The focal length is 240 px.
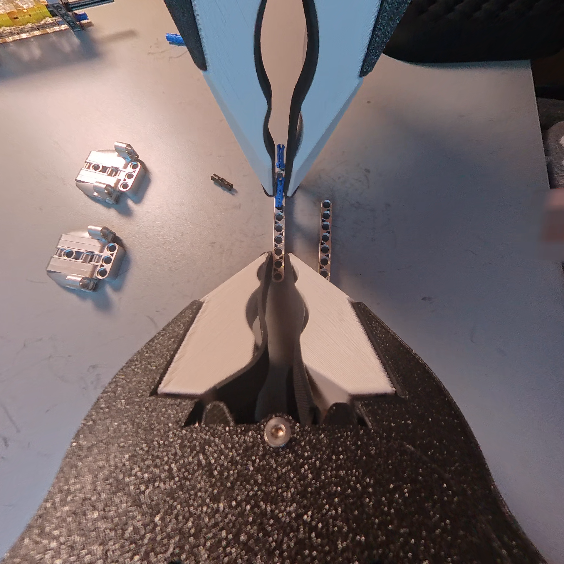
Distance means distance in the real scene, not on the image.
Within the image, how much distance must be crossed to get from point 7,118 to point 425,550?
1.037 feet

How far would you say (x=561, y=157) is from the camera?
0.604ft

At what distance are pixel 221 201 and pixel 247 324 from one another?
11.2 cm

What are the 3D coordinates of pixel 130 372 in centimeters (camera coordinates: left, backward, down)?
(4.4, -6.8, 2.6)

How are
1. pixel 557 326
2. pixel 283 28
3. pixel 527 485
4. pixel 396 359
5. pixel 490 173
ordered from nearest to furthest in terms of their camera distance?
pixel 396 359, pixel 527 485, pixel 557 326, pixel 490 173, pixel 283 28

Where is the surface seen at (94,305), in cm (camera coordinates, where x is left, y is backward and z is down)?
(11.5, -14.5, 1.5)

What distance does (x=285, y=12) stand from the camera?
0.700 ft

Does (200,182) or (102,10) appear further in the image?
(102,10)

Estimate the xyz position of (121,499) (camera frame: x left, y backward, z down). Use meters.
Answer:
(0.029, -0.042, 0.039)

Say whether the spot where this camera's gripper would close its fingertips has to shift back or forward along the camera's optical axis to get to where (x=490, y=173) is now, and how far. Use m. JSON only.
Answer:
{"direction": "forward", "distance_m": 0.023}

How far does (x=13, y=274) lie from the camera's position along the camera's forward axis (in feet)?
0.488

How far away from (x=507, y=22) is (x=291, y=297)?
0.280 metres

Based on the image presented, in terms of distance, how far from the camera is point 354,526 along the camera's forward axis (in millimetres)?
40

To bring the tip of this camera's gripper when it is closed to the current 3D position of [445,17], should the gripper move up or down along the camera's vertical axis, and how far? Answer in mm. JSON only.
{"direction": "up", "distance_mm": 195}

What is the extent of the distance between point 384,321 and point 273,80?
0.682ft

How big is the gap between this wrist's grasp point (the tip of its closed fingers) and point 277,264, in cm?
0.4

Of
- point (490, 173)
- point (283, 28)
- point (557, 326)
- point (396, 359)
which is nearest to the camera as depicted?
point (396, 359)

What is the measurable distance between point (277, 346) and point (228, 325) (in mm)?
63

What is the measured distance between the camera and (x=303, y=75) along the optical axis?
100mm

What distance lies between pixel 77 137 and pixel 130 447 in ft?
0.731

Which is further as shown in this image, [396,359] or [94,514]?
[396,359]

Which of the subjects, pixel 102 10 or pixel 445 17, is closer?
pixel 445 17

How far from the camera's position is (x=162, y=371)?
69 millimetres

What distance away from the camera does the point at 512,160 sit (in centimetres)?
17.8

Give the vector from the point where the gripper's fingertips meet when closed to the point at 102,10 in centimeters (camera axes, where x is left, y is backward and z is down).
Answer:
(15.8, -5.6, -22.5)

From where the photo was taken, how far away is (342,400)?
0.210ft

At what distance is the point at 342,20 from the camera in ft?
0.263
